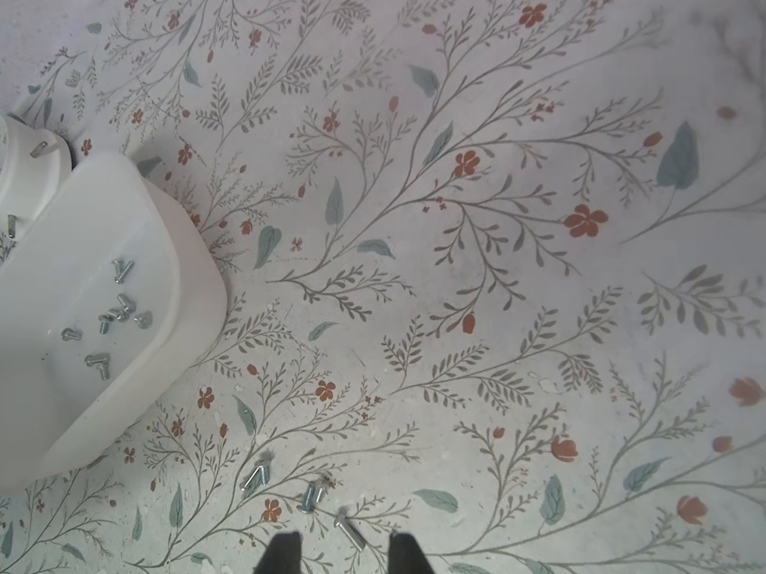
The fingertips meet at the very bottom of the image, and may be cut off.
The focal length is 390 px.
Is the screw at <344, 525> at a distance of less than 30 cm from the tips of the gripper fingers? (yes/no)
yes
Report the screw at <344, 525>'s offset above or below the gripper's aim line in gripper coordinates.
12.1 cm down
